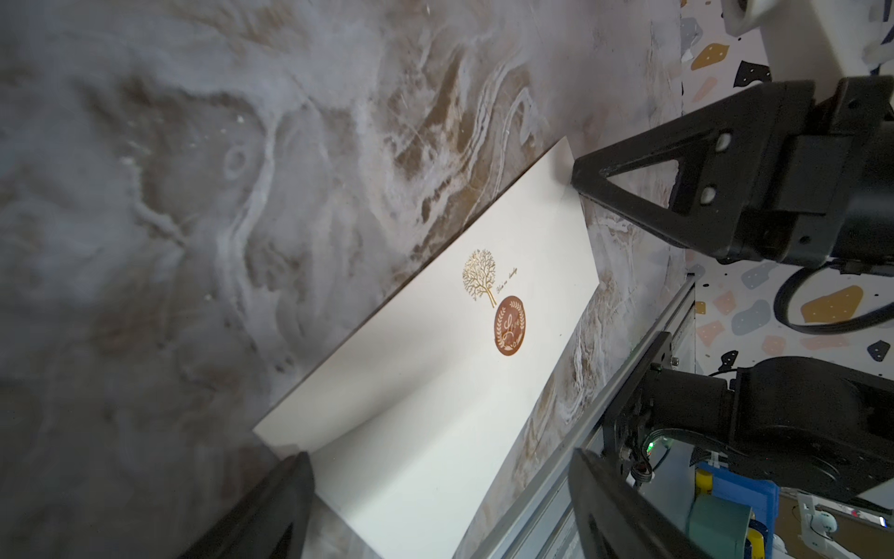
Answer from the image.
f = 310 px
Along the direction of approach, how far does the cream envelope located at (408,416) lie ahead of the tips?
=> roughly 2.7 cm
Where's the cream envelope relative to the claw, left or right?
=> left
